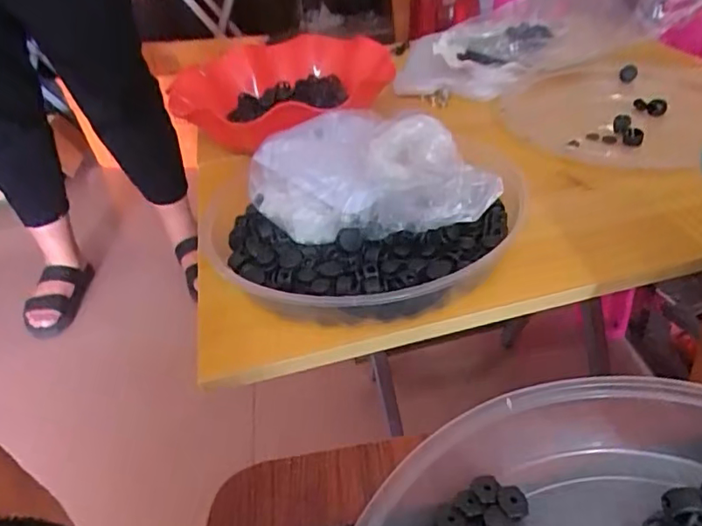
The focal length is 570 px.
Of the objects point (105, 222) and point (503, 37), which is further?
point (105, 222)

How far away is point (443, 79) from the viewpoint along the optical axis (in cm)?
67.4

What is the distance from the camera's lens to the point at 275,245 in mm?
432

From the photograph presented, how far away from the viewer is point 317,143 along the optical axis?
43.2 centimetres

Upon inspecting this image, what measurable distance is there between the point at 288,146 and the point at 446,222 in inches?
5.47

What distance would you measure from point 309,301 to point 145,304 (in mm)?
1565

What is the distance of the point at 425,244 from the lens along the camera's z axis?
40.5cm

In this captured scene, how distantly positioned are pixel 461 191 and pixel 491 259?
0.168ft

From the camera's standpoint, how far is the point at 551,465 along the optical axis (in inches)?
10.34

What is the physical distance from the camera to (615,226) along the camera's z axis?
1.381 ft

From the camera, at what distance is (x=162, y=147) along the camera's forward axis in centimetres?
117.9

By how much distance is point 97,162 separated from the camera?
1.794 metres

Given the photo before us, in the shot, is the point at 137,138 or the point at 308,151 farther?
the point at 137,138

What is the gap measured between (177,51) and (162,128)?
0.643 metres

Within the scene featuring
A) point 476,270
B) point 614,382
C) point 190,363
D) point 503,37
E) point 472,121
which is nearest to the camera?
point 614,382

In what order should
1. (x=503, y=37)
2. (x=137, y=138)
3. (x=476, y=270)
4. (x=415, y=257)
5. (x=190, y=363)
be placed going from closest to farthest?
(x=476, y=270) < (x=415, y=257) < (x=503, y=37) < (x=137, y=138) < (x=190, y=363)

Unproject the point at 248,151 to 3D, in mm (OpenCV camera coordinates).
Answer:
(-94, -103, 534)

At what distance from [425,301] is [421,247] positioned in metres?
0.057

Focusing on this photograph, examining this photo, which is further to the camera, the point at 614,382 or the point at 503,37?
the point at 503,37

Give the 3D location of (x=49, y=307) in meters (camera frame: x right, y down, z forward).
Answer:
(-0.624, 0.091, 1.214)

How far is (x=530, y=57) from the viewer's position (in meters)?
0.723

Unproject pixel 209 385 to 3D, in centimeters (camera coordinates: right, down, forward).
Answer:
(-8.6, 7.5, 35.4)

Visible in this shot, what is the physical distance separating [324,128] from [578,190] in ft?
0.708
